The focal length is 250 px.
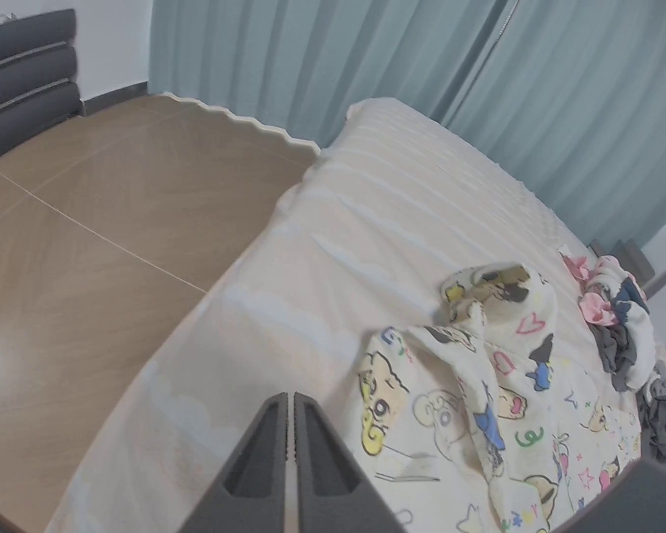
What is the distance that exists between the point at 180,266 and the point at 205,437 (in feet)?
1.983

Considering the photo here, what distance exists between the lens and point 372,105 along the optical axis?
70.7cm

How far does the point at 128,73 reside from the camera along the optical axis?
0.890 meters

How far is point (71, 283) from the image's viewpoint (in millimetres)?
415

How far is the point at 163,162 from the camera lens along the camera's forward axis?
808 millimetres

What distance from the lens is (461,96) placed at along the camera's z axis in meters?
0.961

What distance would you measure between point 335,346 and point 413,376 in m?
0.049

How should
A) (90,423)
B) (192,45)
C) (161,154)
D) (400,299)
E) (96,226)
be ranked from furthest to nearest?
1. (192,45)
2. (161,154)
3. (96,226)
4. (90,423)
5. (400,299)

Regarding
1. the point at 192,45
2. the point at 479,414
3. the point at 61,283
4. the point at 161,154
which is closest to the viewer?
the point at 479,414

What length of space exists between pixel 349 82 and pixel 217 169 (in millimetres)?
744

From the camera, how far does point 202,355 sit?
0.388 feet

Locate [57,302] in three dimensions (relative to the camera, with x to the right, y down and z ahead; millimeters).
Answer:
(-628, 88, 374)

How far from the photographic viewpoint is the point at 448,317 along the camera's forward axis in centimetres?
20.4

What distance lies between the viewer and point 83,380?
1.072ft

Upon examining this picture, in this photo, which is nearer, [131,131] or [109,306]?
[109,306]

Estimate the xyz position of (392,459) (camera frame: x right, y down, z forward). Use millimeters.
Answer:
(29, 82, 93)

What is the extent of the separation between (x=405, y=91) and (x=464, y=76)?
0.274 meters

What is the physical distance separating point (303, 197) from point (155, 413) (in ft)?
0.742

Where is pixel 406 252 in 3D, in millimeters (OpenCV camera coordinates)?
(70, -13, 240)

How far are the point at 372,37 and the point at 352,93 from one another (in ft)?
0.913

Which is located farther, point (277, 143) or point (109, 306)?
point (277, 143)

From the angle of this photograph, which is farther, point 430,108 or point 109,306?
point 430,108

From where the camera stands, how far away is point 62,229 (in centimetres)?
47.1
